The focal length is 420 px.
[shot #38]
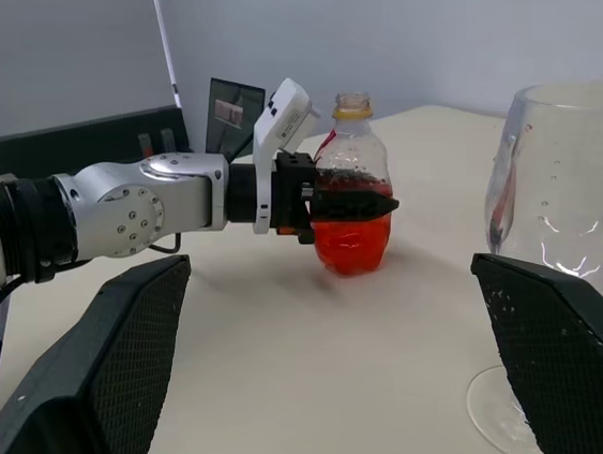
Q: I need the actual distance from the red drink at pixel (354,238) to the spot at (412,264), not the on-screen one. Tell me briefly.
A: Best guess: 0.066 meters.
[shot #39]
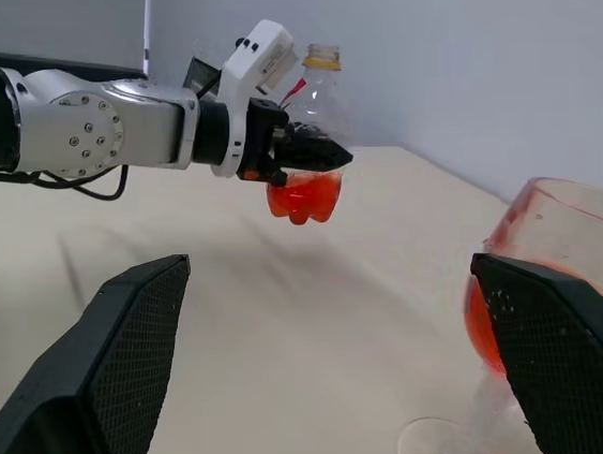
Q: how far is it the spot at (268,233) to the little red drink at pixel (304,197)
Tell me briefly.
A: Close to 0.083 meters.
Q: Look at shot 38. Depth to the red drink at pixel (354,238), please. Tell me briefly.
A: Estimated at 0.347 meters.
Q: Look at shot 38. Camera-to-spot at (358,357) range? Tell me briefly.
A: 0.292 meters or so.
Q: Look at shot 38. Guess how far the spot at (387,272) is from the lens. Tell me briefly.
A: I'd estimate 0.367 meters.
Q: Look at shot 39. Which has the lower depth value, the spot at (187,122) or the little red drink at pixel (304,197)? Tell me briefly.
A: That's the spot at (187,122).
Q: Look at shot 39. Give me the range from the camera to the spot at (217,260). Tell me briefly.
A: The spot at (217,260) sits about 0.394 meters away.
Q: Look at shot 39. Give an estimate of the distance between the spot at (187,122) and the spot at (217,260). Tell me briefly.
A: Best guess: 0.141 meters.
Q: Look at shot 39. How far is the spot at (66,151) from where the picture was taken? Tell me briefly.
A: The camera is 0.255 meters from the spot at (66,151).
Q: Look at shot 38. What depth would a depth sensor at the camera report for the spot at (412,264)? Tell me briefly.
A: About 0.374 meters.
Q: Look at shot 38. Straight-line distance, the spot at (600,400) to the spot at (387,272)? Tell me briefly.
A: 0.306 meters
